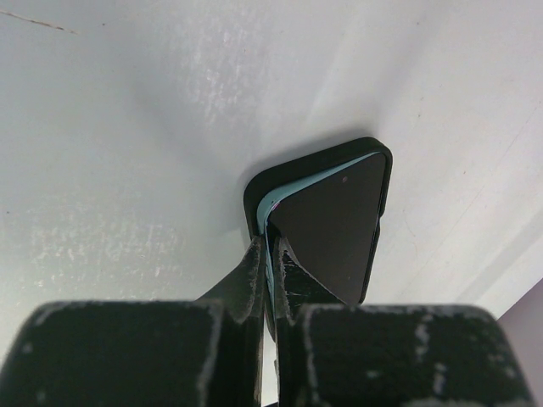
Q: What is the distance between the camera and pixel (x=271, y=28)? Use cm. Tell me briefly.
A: 10.7 cm or so.
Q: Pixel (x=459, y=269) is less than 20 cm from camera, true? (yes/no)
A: No.
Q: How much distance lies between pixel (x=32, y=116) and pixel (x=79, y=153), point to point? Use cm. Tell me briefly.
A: Best guess: 1.6 cm.
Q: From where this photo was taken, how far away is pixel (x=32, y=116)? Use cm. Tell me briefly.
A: Around 9.3 cm.
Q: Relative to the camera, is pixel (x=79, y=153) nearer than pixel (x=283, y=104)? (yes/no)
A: Yes.
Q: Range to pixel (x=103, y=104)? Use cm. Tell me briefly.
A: I'd estimate 9.9 cm.
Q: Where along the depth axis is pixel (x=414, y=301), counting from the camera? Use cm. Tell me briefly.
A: It's roughly 33.8 cm from the lens.
